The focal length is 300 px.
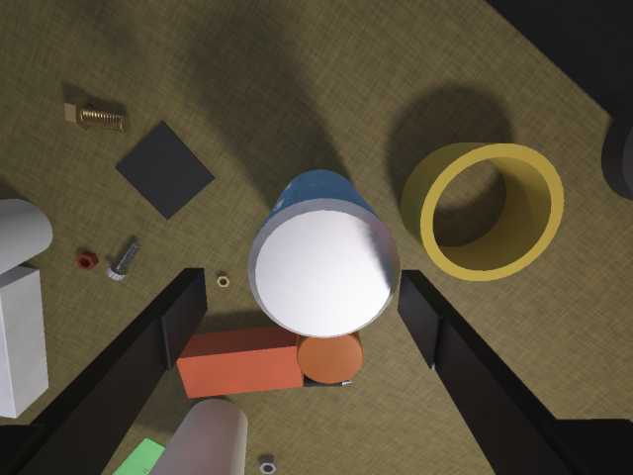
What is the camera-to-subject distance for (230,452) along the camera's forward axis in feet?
0.845

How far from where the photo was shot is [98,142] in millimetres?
226

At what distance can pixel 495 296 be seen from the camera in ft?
0.881

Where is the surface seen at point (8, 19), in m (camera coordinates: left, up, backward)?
(0.205, 0.145, -0.201)

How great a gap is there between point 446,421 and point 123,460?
0.349 metres

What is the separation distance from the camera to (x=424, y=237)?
200 mm

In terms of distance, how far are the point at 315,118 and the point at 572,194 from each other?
0.694ft

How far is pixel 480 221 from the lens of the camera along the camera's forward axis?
0.809 ft

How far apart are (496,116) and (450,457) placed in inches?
13.66

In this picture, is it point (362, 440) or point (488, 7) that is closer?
point (488, 7)

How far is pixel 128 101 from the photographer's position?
217 millimetres

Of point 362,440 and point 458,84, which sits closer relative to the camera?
point 458,84

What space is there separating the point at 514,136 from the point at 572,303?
16.3 cm

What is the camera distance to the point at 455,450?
1.073ft

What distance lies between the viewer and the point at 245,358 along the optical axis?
0.250 meters

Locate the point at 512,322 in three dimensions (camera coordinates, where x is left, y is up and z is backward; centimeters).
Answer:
(-18.0, -7.7, -27.7)

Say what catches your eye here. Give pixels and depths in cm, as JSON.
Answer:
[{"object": "cylinder", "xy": [329, 357], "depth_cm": 19.4}, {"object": "bolt", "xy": [122, 266], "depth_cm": 24.7}, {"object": "nut", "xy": [223, 283], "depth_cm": 26.0}, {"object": "can", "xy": [322, 258], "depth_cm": 12.5}, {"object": "tile", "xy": [164, 171], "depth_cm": 23.1}, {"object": "block", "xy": [240, 361], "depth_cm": 25.1}]

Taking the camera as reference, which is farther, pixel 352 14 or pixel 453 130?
pixel 453 130
